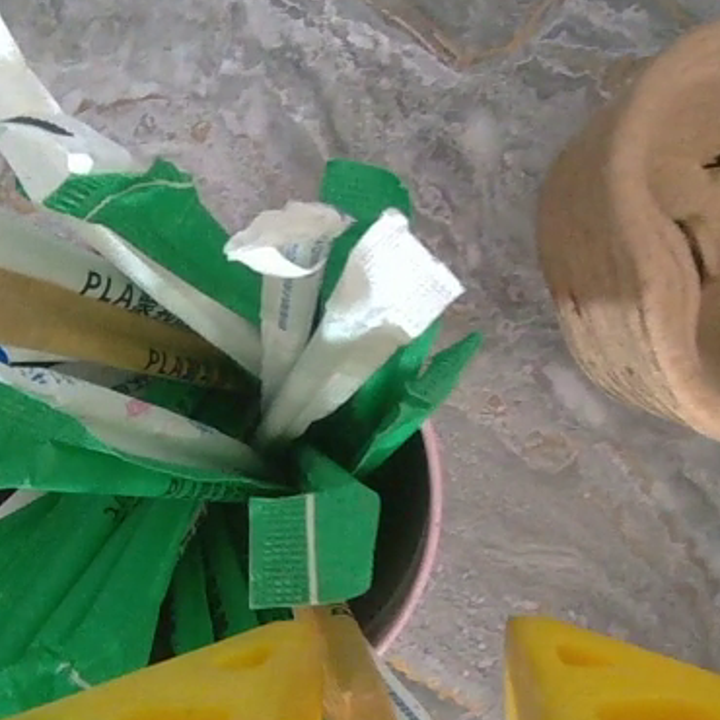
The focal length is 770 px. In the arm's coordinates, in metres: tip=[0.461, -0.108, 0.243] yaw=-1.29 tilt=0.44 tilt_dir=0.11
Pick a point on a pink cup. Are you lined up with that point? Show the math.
Pink cup: pixel (425, 524)
Going straight down, the gripper lands at: (383, 534)
Error right in the picture ≈ 0.008 m
Error up in the picture ≈ 0.003 m
Picture right, in the arm's axes = (cos(yaw), sin(yaw)) = (cos(-1.29), sin(-1.29)) = (0.277, -0.961)
Picture up, in the arm's axes = (-sin(yaw), cos(yaw)) = (0.961, 0.277)
Move = error right · picture right + error up · picture up = 0.008 · (0.277, -0.961) + 0.003 · (0.961, 0.277) = (0.005, -0.007) m
Goal = tip + move = (0.461, -0.108) + (0.005, -0.007) = (0.466, -0.115) m
Length of the move = √(0.005² + (-0.007)²) = 0.009 m
Lined up (within 0.02 m)? 0.009 < 0.02, so yes
